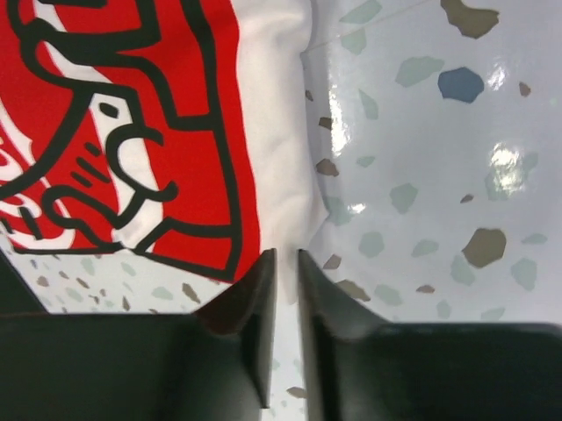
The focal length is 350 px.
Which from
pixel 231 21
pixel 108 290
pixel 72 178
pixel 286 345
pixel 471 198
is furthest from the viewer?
pixel 108 290

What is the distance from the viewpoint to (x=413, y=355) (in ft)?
0.104

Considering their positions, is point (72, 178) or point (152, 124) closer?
point (152, 124)

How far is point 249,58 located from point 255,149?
0.036 meters

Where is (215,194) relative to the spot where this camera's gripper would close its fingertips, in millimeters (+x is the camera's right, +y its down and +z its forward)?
(-34, -28, 18)

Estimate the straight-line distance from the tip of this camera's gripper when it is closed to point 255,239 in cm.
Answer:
2.8

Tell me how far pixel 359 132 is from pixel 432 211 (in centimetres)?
4.8

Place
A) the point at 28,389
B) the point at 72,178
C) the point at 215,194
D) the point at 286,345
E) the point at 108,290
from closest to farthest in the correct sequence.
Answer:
the point at 28,389 < the point at 215,194 < the point at 72,178 < the point at 286,345 < the point at 108,290

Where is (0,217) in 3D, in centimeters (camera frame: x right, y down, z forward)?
(-17.8, 0.1, 21.1)

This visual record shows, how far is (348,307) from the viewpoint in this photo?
0.085 m

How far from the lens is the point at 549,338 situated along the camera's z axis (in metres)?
0.033

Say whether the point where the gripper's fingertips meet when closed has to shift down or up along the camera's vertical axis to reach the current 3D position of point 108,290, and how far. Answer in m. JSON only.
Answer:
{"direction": "down", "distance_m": 0.045}

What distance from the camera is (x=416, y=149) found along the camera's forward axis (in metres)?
0.142

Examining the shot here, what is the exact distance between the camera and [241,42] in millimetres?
125

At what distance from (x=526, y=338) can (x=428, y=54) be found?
120 mm

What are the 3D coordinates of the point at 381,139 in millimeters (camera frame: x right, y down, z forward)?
(39, -32, 146)

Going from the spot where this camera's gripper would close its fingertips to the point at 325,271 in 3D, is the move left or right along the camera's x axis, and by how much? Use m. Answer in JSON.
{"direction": "right", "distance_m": 0.022}

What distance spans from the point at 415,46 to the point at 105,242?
19.2 centimetres

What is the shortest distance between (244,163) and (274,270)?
0.050 m

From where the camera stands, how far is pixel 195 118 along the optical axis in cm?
14.9

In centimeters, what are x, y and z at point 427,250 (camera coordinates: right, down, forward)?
(6.5, 1.6, 16.1)

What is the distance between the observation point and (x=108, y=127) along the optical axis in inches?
6.47

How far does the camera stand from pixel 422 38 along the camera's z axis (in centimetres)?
12.3

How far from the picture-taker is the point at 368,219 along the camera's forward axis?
16.6 cm

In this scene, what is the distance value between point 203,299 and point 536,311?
0.196 meters

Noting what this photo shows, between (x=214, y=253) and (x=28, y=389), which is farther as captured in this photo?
(x=214, y=253)

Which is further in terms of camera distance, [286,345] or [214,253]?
[286,345]
